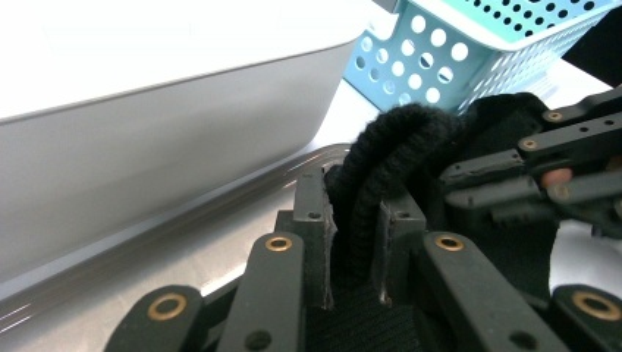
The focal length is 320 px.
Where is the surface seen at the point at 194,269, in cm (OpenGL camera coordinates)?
(-4.9, -3.9, -13.3)

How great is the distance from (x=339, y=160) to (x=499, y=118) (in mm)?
93

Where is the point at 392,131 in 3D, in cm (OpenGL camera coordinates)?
(2.3, 1.2, -8.8)

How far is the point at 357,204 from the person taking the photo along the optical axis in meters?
0.087

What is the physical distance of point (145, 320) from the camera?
0.054m

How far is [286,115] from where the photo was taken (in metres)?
0.145

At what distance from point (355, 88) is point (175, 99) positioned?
0.177 m

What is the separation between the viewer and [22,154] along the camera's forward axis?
0.254ft

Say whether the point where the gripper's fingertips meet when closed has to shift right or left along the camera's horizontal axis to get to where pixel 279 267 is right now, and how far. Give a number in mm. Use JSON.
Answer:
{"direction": "left", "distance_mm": 17}

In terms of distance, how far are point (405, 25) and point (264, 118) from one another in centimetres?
11.4

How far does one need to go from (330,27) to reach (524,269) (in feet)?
0.538

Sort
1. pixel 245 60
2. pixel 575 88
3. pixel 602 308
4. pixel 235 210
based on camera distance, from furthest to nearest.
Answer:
pixel 575 88 > pixel 235 210 > pixel 245 60 > pixel 602 308

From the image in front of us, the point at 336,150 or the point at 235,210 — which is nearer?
the point at 235,210

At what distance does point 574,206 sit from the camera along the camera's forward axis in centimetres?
13.3

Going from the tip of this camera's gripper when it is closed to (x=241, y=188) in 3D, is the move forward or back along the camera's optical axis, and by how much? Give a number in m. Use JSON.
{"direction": "forward", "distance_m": 0.048}

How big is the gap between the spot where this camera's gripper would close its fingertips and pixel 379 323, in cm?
4.9

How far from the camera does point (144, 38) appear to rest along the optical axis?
158 millimetres

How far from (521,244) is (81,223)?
0.209 meters

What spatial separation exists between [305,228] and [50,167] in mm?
71

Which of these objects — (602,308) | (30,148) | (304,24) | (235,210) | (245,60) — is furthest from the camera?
(304,24)

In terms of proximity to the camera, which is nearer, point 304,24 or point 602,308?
point 602,308

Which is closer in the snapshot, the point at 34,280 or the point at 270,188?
the point at 34,280

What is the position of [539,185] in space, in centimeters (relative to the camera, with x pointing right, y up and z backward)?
(10.8, -0.5, -14.9)

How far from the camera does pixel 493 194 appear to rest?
148mm

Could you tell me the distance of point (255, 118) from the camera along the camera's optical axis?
0.130 metres

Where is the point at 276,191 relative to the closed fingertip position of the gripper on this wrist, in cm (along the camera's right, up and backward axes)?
(-2.8, -0.2, -5.5)

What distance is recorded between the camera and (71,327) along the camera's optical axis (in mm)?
110
